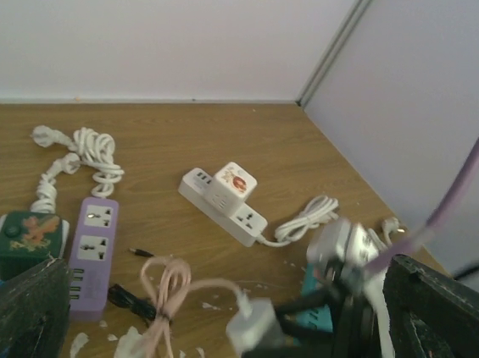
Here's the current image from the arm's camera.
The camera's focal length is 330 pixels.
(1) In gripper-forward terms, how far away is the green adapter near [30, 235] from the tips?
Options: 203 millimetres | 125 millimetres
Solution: 203 millimetres
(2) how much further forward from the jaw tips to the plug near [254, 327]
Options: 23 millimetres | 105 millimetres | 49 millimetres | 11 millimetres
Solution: 105 millimetres
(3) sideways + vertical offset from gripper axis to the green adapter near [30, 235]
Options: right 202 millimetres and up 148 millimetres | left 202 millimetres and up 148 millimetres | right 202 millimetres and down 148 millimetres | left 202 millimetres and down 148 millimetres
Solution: left 202 millimetres and down 148 millimetres
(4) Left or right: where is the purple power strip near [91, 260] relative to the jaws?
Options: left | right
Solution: left
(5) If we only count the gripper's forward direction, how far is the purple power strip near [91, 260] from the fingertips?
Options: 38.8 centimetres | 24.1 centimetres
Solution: 24.1 centimetres
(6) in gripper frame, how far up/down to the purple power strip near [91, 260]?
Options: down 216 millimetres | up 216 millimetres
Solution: down 216 millimetres
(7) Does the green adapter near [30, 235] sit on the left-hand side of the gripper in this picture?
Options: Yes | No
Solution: Yes
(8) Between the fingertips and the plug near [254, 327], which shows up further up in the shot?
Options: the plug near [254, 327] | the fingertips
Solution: the fingertips
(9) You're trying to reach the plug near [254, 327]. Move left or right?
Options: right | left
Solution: right
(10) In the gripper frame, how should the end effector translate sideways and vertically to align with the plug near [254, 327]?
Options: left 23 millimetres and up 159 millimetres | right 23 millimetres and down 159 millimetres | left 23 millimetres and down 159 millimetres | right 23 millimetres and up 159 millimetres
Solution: right 23 millimetres and down 159 millimetres
